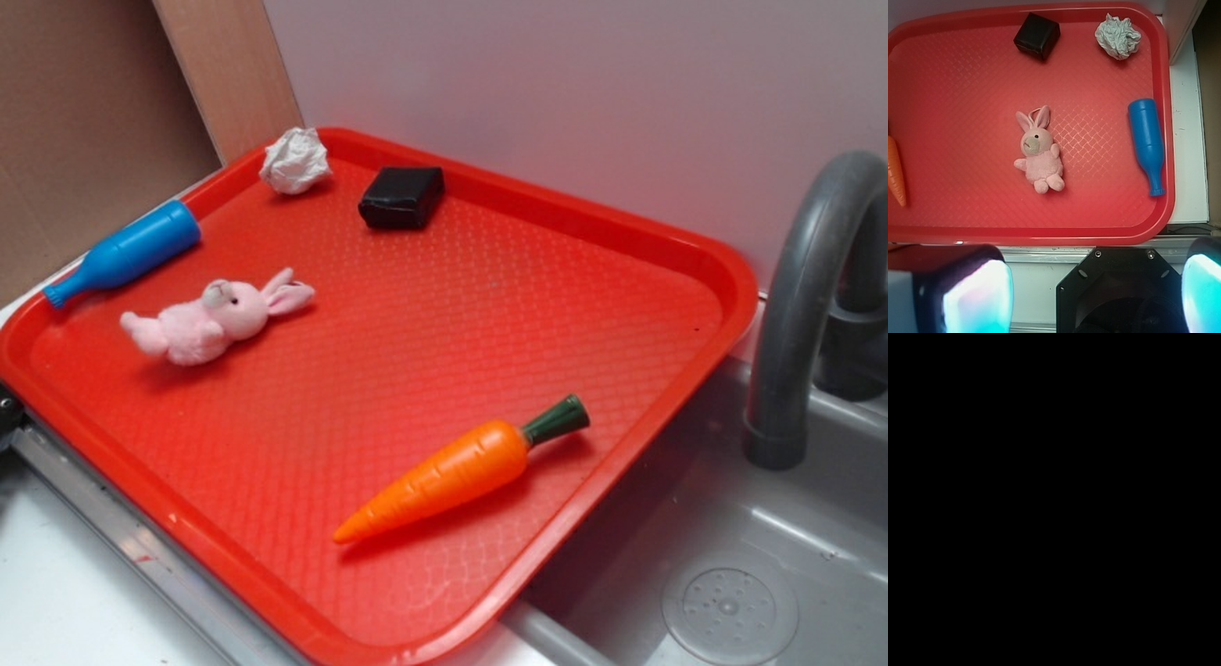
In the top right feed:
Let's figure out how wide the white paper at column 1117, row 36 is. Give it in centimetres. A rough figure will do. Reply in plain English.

I'd put it at 5 cm.

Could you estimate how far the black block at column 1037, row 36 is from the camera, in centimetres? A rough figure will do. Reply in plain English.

I'd say 28 cm.

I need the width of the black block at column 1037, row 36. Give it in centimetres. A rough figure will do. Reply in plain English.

Around 5 cm across.

